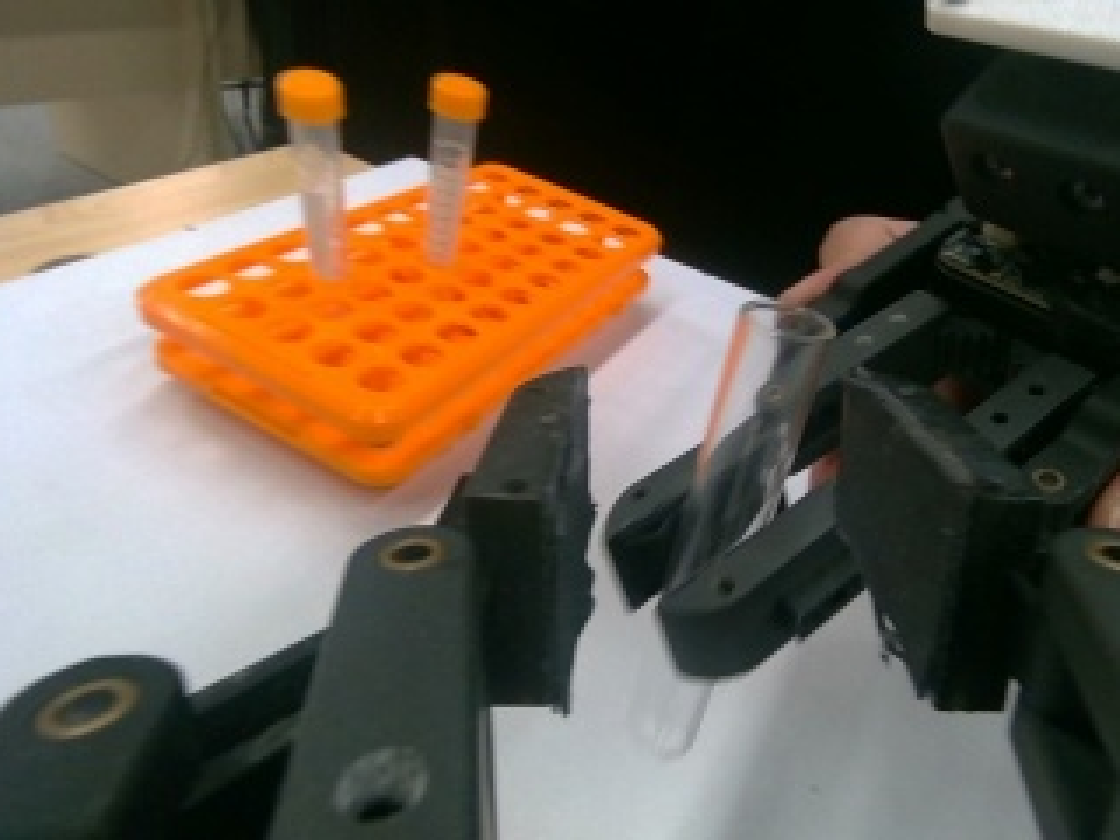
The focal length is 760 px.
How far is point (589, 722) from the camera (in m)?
0.239
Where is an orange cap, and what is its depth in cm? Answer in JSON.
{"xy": [309, 89], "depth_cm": 26.7}
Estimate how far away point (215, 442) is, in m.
0.301
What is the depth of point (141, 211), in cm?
46.7
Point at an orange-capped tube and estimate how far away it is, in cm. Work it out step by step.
Location: (456, 96)
Endpoints: (456, 75), (456, 250)
Apparent size = 250 - 75 = 175 px
Physical size ≈ 7.5 cm
Distance = focal length × physical size / apparent size = 760 × 7.5 / 175 = 32.6 cm
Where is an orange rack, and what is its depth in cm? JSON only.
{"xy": [365, 362], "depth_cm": 28.2}
